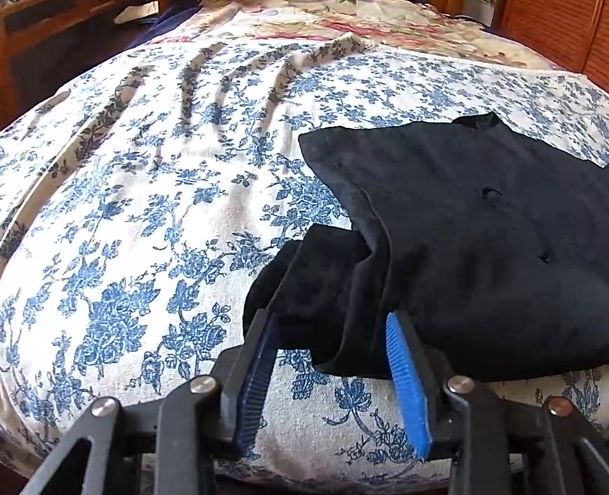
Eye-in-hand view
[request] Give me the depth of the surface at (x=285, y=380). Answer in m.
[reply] 0.159
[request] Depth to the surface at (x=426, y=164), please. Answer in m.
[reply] 0.284
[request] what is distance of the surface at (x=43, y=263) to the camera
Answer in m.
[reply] 0.206
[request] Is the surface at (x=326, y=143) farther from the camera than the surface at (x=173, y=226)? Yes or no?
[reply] Yes
